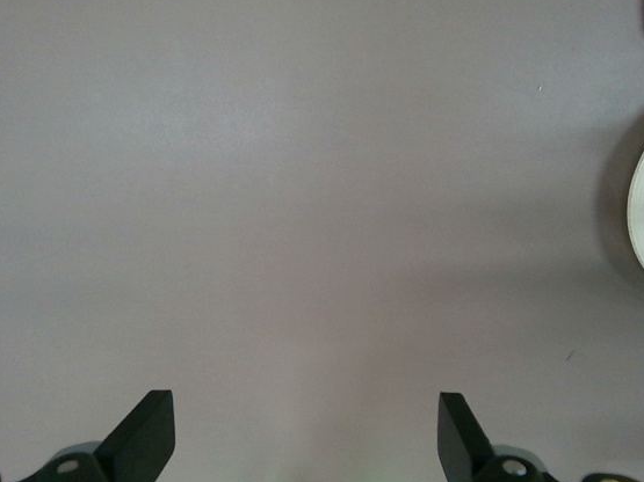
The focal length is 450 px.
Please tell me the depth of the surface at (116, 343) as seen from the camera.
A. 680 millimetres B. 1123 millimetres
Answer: A
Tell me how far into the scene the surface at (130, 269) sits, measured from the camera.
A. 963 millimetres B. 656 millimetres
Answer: B
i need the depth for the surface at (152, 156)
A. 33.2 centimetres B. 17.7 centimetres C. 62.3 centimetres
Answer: C
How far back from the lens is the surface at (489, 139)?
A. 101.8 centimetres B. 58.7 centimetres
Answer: B
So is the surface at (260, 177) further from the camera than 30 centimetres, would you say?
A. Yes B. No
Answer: A
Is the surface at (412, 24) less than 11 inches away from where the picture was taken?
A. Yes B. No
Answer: B
